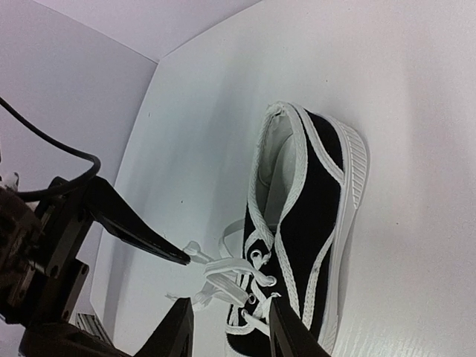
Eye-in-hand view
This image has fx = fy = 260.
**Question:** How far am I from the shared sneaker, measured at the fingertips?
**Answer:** 94 millimetres.

